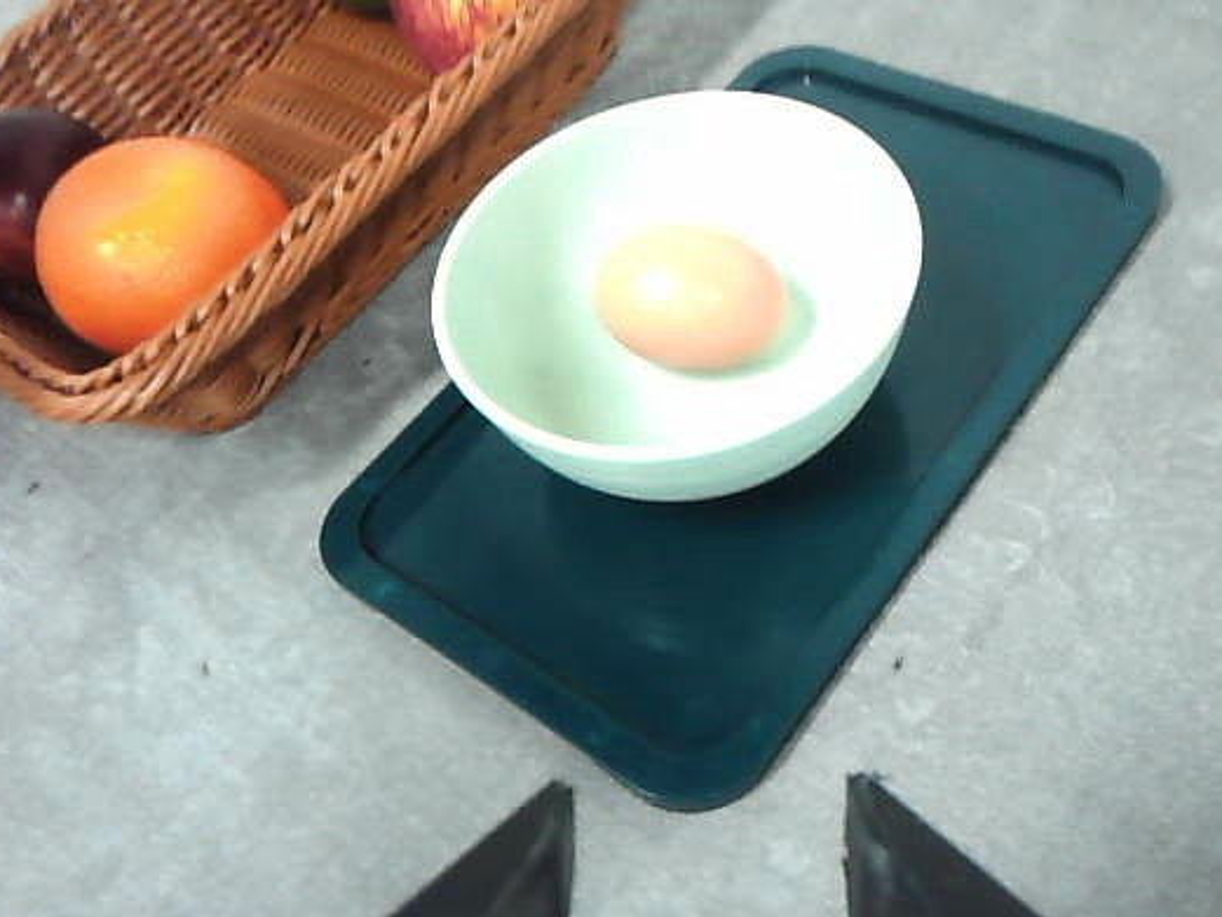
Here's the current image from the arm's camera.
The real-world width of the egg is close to 58mm.
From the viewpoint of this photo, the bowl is 325mm away.
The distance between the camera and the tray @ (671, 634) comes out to 299mm.
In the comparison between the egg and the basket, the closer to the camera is the egg.
